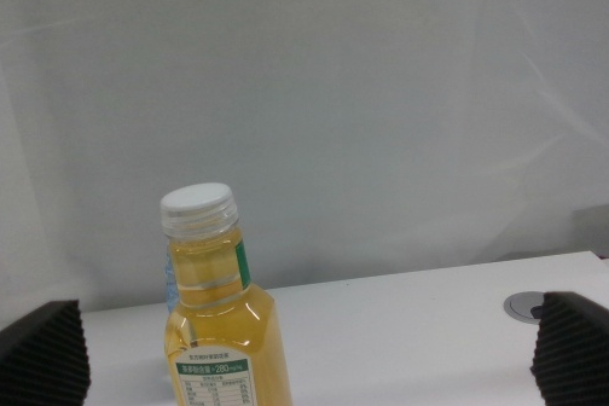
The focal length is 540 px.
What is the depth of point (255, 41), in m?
0.551
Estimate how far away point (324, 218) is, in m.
0.618
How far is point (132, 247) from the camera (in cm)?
61.7
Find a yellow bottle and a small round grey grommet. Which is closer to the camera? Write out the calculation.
Yellow bottle: pixel (219, 323), depth ~ 28.8 cm
Small round grey grommet: pixel (529, 307), depth ~ 51.2 cm
Compare the depths: 28.8 < 51.2
Answer: yellow bottle
